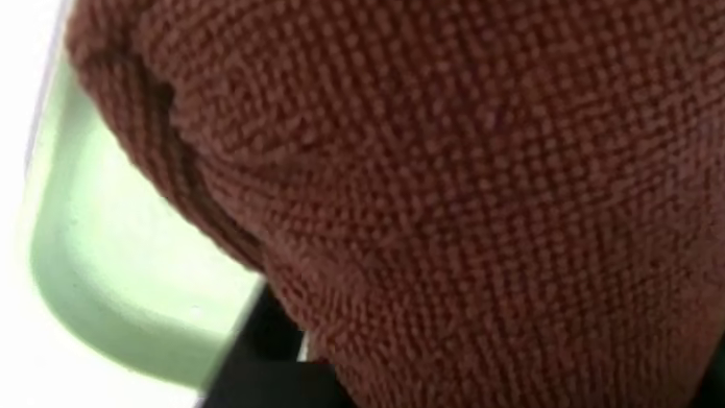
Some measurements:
The camera is separated from the brown towel at (477,111) by 6 centimeters.
Of point (4,316) and point (504,342), the shallower in depth is point (504,342).
The distance separating the brown towel at (477,111) and point (399,361) is roughly 3 centimeters.
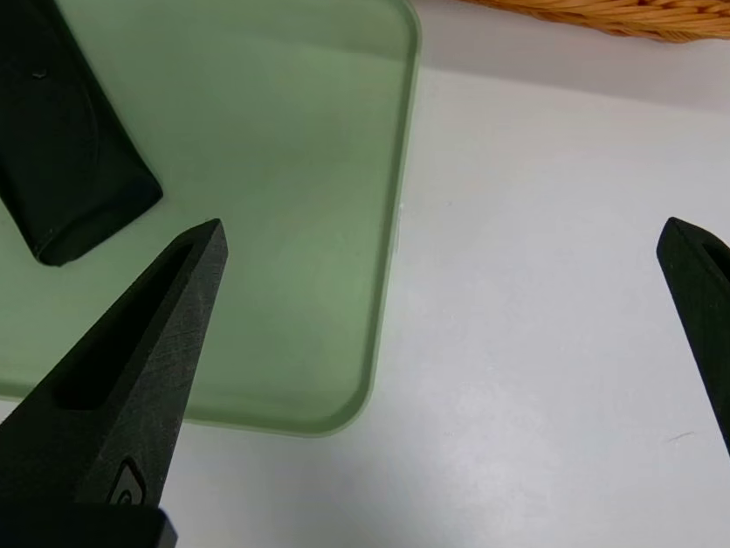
The camera is separated from the black towel at (21,109) by 30 centimeters.
Of point (155,369) and point (561,391), the shallower in depth is point (155,369).
The distance separating the green tray at (265,206) and point (173,146) is roughly 6 centimeters.
